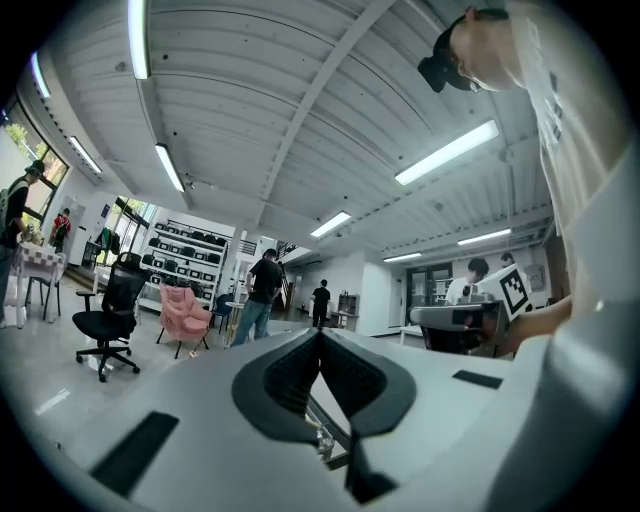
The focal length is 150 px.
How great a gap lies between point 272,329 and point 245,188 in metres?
3.65

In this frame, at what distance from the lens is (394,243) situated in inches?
167.44

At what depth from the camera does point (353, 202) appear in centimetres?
276.9

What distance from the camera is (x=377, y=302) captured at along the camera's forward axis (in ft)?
15.29

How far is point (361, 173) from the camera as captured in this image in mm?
2051

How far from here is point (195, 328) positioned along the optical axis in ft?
5.22

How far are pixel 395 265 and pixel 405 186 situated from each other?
157.47 inches

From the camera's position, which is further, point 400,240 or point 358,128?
point 400,240

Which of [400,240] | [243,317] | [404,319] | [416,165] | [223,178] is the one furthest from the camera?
[404,319]

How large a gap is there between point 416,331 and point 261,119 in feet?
11.77

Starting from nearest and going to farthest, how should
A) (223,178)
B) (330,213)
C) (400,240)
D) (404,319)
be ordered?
(223,178)
(330,213)
(400,240)
(404,319)

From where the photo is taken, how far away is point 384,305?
479.6 centimetres

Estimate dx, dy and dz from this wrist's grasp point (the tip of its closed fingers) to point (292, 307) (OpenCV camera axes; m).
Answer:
(-1.135, 2.186, 6.080)

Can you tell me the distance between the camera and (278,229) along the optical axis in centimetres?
435.9

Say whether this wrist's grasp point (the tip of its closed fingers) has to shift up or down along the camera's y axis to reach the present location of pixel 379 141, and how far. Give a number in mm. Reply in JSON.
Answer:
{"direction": "up", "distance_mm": 1435}

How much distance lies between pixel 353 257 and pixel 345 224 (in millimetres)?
1767

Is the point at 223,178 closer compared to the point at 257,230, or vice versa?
the point at 223,178

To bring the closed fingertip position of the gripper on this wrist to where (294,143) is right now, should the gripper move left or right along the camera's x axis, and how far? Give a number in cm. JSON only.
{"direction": "left", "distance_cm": 32.5}

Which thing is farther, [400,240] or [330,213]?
[400,240]

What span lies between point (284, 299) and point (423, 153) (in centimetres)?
618.2

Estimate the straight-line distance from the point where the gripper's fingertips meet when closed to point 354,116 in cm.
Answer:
196.7

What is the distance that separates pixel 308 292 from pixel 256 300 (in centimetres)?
464.5

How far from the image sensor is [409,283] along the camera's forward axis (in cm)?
564.0

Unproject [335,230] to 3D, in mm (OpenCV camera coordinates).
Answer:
(450, -671, 4047)

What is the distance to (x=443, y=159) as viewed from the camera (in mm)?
1147

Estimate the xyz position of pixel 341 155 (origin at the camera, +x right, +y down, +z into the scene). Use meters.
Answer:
(0.304, -1.344, 1.805)

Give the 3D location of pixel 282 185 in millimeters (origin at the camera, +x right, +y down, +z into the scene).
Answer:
(-650, -1247, 2517)
